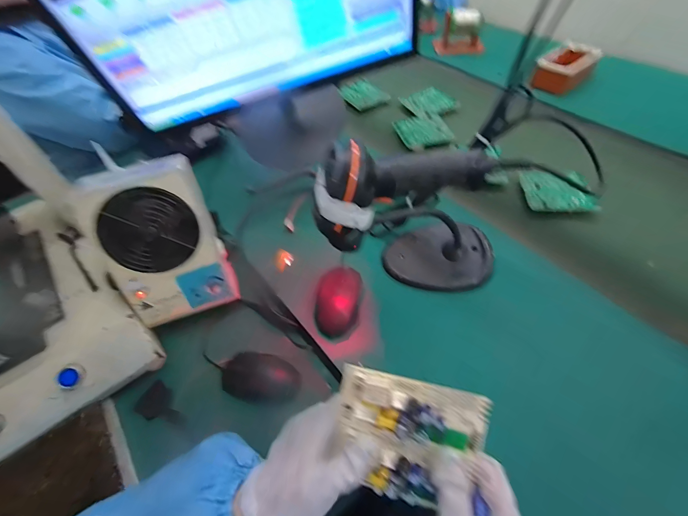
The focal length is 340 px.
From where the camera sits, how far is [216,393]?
475 mm

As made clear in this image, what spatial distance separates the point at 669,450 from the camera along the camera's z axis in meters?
0.357

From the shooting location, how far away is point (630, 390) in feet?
1.426

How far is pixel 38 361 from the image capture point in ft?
1.429

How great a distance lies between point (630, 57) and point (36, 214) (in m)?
1.423

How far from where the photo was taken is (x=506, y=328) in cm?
65.2

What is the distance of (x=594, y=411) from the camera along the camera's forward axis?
467mm

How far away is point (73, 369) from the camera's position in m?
0.434

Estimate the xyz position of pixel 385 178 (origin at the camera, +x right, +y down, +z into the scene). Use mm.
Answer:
(40, -77, 329)

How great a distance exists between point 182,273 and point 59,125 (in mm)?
659

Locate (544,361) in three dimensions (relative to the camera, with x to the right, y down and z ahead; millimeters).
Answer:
(340, 177, 571)

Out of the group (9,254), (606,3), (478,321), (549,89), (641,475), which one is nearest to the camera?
(641,475)

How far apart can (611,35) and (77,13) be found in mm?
1190

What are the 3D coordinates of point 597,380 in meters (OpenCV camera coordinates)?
(0.362, 0.176, 0.482)

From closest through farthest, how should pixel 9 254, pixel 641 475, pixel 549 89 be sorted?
1. pixel 641 475
2. pixel 9 254
3. pixel 549 89

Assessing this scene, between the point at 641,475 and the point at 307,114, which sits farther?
the point at 307,114

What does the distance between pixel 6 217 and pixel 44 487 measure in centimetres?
47.8

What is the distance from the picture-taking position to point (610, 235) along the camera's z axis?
20.82 inches

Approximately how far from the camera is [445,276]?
50.9 cm

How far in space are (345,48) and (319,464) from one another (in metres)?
0.506

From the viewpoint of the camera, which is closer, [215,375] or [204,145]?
[215,375]

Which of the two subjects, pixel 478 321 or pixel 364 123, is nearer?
pixel 478 321

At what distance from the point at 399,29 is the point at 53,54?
859mm
